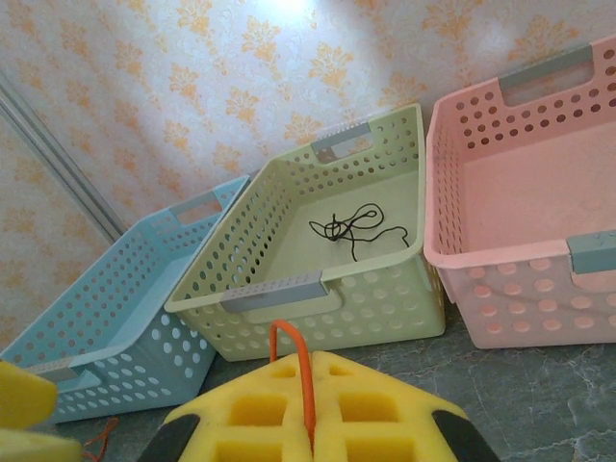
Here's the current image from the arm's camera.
What's the camera depth reading for the spot at pixel (550, 208)?
Approximately 12.2 inches.
Quick one: depth of the spot at pixel (95, 402)?
Looks like 12.9 inches.
Give the depth of the spot at pixel (346, 74) relative to the camera.
17.8 inches or so.
How far away from the viewer does the spot at pixel (186, 142) sit?
The camera is 23.7 inches from the spot at pixel (186, 142).
Depth-wise, the spot at pixel (551, 355) or the spot at pixel (521, 211): which comes first?
The spot at pixel (551, 355) is nearer the lens.
How far is the spot at pixel (96, 240) from me, looking through this camera?
30.2 inches or so.
